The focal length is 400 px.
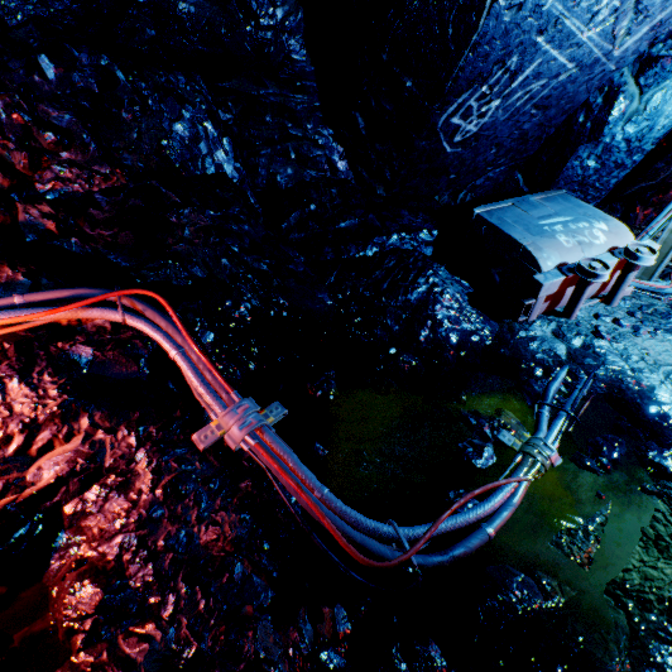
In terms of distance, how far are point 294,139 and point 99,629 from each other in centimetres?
385

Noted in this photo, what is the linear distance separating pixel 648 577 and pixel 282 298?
9.26 ft

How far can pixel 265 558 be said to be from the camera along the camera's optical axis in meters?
2.05

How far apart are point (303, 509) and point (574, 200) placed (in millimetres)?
4338

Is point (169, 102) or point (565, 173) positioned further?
point (565, 173)

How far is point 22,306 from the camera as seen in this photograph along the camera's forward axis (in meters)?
2.40

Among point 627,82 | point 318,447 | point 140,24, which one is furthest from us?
point 627,82

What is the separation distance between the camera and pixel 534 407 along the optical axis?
3.09 metres

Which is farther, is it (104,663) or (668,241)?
(668,241)

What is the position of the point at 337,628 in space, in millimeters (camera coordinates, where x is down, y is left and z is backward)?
(1253, -12, -1843)

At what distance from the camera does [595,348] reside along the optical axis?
11.8 ft

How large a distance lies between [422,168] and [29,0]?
3.39 m

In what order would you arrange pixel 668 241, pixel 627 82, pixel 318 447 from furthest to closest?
pixel 668 241 > pixel 627 82 > pixel 318 447

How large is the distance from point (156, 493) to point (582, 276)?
3.63 meters

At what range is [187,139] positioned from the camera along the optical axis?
10.7 ft

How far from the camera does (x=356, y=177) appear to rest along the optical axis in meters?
4.39

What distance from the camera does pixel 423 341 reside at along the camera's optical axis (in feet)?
11.4

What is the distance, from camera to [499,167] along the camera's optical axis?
4674 mm

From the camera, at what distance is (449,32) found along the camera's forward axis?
2873mm

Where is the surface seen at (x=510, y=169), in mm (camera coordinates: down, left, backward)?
(-2051, -2152, -4771)

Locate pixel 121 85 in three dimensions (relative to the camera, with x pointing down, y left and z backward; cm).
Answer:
(-184, 156, -287)

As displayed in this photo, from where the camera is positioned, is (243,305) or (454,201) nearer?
(243,305)

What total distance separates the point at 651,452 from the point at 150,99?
439 cm
